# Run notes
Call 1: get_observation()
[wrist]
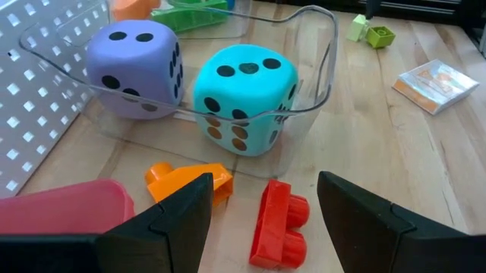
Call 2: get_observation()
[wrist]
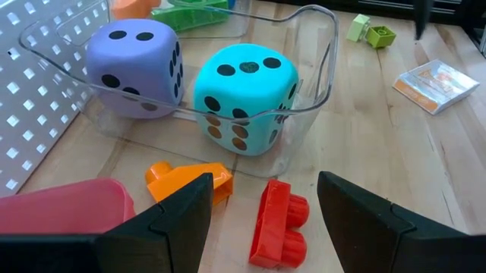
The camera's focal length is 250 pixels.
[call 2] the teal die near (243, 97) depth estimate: 20.0 centimeters
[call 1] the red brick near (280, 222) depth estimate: 18.7 centimeters
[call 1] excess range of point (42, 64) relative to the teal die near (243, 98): 3.3 centimeters
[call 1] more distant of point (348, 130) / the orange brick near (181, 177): point (348, 130)
